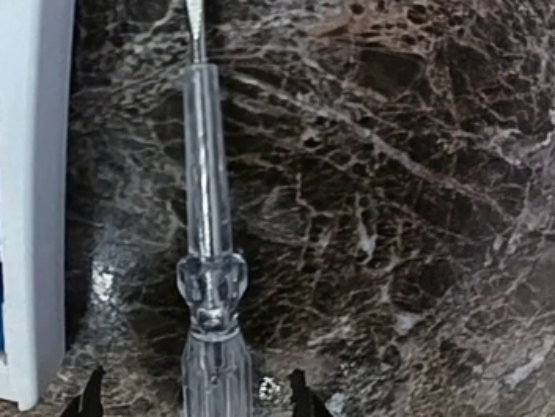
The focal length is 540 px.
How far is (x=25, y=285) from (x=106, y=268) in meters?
0.022

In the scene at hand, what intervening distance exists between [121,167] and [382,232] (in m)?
0.053

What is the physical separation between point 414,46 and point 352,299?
0.171ft

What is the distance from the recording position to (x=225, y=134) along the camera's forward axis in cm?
10.0

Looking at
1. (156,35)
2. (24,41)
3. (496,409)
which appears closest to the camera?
(24,41)

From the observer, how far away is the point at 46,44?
0.077 meters

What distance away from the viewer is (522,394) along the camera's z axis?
0.402 feet

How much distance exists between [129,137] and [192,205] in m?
0.018

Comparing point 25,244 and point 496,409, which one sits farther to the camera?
point 496,409

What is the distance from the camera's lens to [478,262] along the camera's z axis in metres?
0.111

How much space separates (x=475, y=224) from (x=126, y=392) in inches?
3.30

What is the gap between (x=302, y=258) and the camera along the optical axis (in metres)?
0.108

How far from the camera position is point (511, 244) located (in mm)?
111

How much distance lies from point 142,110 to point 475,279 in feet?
0.256

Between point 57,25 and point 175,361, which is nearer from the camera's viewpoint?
point 57,25

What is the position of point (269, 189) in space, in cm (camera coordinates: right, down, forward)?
(-0.2, -0.4, 10.3)

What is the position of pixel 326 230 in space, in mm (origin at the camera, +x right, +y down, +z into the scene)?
(10, 4, 107)

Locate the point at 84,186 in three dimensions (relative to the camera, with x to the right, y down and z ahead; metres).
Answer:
(-0.038, -0.004, 0.101)

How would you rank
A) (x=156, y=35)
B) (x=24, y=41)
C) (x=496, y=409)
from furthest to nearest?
(x=496, y=409) → (x=156, y=35) → (x=24, y=41)

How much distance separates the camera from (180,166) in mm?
101

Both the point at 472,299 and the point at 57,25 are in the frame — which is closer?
the point at 57,25

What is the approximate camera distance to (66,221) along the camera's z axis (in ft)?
0.336

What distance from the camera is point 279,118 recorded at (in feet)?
0.328
